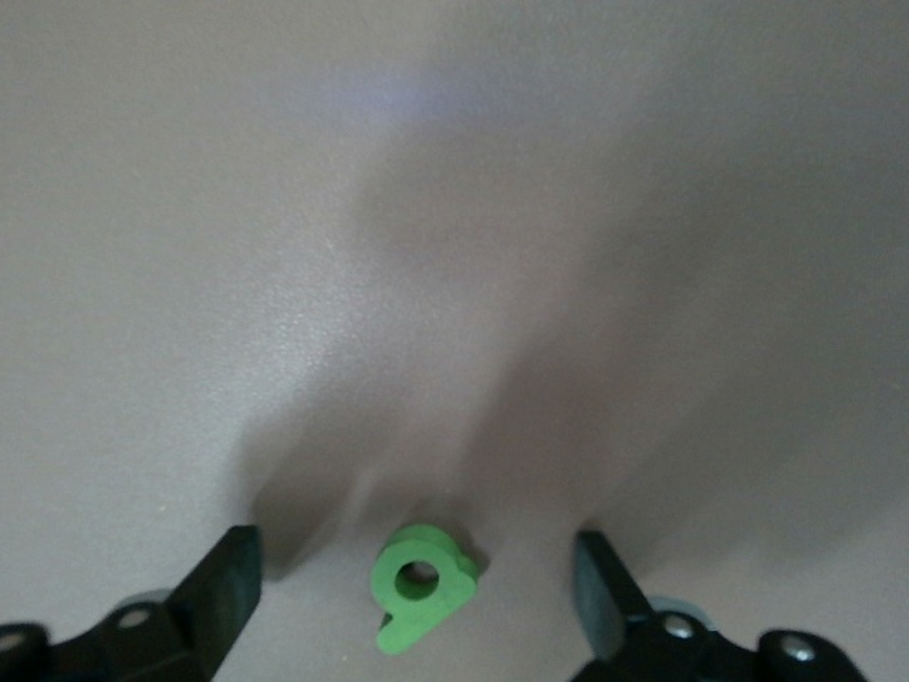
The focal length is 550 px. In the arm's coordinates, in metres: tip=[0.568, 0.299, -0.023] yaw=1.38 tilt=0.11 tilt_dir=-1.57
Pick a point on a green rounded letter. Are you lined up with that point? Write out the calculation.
Green rounded letter: pixel (419, 586)
Spot straight below the gripper: (421, 543)
Error right in the image: about 0.002 m
Error up in the image: about -0.002 m
Image right, in the arm's axes = (cos(yaw), sin(yaw)) = (cos(1.38), sin(1.38)) = (0.190, 0.982)
Image up, in the arm's axes = (-sin(yaw), cos(yaw)) = (-0.982, 0.190)
Move = error right * image right + error up * image up = 0.002 * (0.190, 0.982) + (-0.002) * (-0.982, 0.190) = (0.002, 0.002) m
Target = tip + move = (0.568, 0.299) + (0.002, 0.002) = (0.570, 0.301) m
Distance to move = sqrt(0.002^2 + 0.002^2) = 0.003 m
Lined up (within 0.02 m)? 0.003 < 0.02, so yes
